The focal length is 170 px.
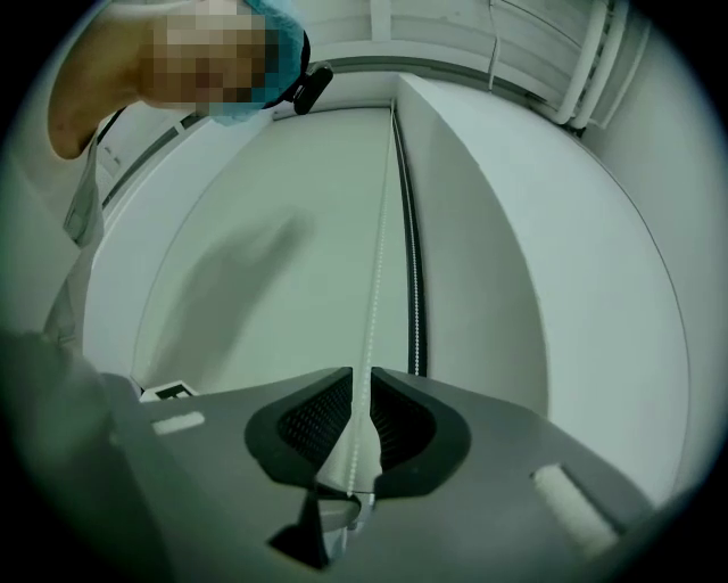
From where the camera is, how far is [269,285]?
11.77 inches

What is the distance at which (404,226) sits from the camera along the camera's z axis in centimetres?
34.6

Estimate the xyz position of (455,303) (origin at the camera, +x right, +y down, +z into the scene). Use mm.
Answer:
(96, 16, 169)

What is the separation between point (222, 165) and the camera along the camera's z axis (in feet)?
1.66

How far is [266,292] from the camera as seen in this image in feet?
0.96

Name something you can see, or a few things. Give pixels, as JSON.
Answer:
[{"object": "chain", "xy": [378, 262]}]

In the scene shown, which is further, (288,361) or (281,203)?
(281,203)

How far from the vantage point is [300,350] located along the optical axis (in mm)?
250

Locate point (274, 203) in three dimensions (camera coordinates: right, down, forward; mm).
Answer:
(-231, -218, 386)

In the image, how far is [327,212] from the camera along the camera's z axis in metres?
0.36

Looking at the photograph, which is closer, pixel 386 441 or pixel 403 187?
pixel 386 441

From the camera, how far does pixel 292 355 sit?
24.5 cm

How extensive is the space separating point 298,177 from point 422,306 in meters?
0.48

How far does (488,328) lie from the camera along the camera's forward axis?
0.11 m

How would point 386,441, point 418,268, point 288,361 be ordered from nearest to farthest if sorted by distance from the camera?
1. point 386,441
2. point 288,361
3. point 418,268

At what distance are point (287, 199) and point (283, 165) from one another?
20.0 centimetres

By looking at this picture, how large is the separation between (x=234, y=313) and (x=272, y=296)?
0.280ft

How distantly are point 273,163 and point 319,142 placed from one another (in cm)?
18.5
